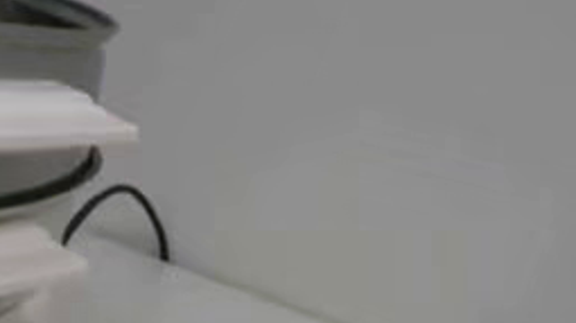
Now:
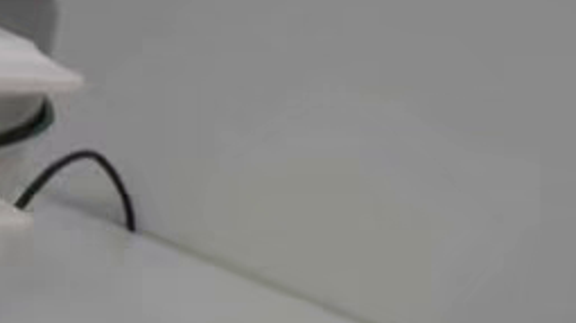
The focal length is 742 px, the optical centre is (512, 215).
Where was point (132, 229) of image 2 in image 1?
[165, 259]
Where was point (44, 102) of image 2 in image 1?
[92, 148]
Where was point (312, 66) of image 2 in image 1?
[340, 97]
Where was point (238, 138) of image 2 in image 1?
[268, 169]
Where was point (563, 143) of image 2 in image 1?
out of view
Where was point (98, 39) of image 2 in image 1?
[129, 76]
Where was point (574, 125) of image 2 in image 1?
out of view
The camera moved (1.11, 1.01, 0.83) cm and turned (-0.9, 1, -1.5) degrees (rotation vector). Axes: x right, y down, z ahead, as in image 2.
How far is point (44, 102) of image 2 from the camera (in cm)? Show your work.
Same point in image 1: (92, 148)
Lens distortion: small
Without the rotation = (92, 148) rotated by (0.9, -1, 1.5) degrees = (76, 124)
Parallax in x = 76 - 44 = 32 px
Pixels from centre = 76 - 512 = -436 px
Depth = (focal length · move right - pixels from centre · move ahead) / parallax = (742 · 1.11 - (-436) · 0.83) / 32 = (823.62 - (-361.88)) / 32 = 1185.5 / 32 = 37.0 cm
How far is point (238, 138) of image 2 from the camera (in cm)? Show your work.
Same point in image 1: (268, 169)
Lens distortion: small
Without the rotation = (268, 169) rotated by (0.9, -1, 1.5) degrees = (255, 150)
Parallax in x = 255 - 238 = 17 px
Pixels from centre = 255 - 512 = -257 px
Depth = (focal length · move right - pixels from centre · move ahead) / parallax = (742 · 1.11 - (-257) · 0.83) / 17 = (823.62 - (-213.31)) / 17 = 1036.93 / 17 = 61.0 cm
